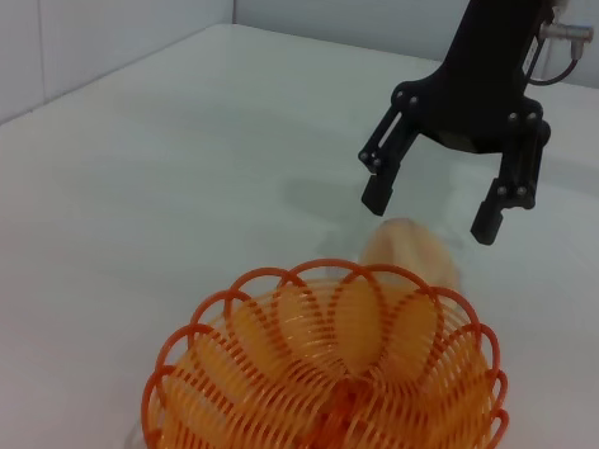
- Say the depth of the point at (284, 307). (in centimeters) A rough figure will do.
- 39 cm.
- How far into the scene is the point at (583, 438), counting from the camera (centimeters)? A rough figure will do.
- 37 cm.
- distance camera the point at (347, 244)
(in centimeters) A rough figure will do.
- 51 cm.
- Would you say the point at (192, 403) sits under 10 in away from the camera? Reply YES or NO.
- NO.
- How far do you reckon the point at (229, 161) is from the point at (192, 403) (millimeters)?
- 291 mm.
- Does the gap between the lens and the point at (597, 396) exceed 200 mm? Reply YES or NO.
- YES.
